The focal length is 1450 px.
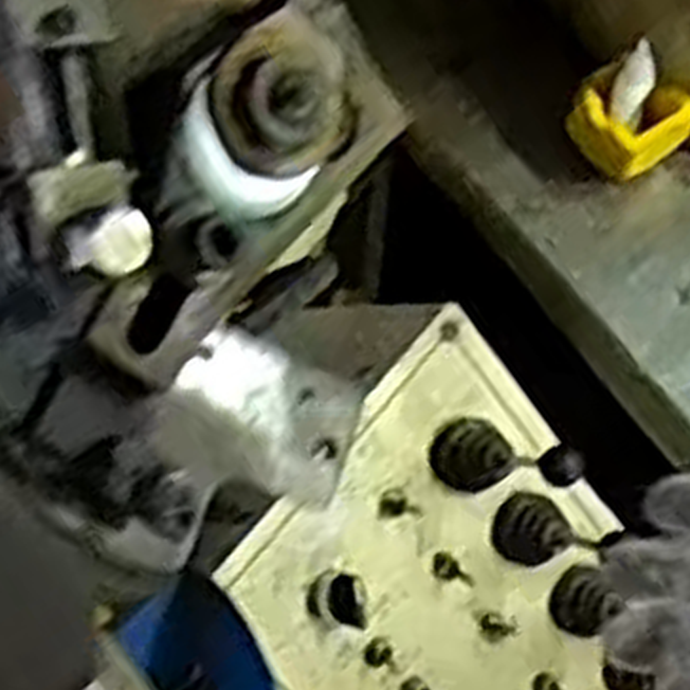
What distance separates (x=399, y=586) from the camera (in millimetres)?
749

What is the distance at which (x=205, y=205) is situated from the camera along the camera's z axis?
1.294 ft

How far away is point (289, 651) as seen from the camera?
0.72 metres

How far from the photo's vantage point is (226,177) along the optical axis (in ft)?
1.29

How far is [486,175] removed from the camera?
928mm

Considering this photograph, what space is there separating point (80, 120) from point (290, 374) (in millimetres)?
149

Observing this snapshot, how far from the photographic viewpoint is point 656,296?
89.0 cm

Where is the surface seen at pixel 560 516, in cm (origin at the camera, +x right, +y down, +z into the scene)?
(11.7, 9.3, 78.2)

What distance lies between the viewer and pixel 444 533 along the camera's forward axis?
0.76 metres

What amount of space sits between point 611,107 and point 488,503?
28.4 centimetres

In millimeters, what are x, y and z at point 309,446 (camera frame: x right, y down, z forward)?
(-12, 36, 505)

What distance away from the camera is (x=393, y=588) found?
0.75 metres

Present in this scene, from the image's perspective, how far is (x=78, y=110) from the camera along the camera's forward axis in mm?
377

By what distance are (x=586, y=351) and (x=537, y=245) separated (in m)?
0.07

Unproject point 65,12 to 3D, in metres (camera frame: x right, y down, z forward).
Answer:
(-0.069, -0.082, 0.361)

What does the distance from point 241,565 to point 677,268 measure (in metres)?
0.35
